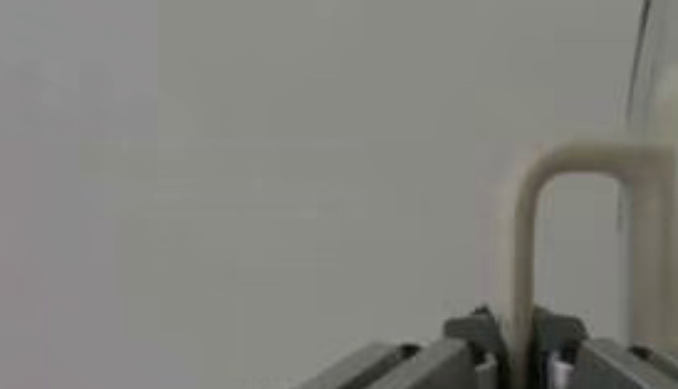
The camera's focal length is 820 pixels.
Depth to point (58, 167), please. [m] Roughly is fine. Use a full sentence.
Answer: Along the camera's viewing axis, point (58, 167) is 0.64 m out.
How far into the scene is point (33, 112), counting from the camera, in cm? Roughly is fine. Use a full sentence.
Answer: The camera sees point (33, 112) at a depth of 63 cm.
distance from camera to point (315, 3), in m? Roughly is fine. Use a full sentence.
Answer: In this image, the depth of point (315, 3) is roughly 0.57 m.
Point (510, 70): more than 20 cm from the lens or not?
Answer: yes
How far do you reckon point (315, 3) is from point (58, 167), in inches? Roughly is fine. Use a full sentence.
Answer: The real-world distance between point (315, 3) and point (58, 167) is approximately 9 in.
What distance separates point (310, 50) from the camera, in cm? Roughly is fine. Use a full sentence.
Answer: Point (310, 50) is at a depth of 58 cm.
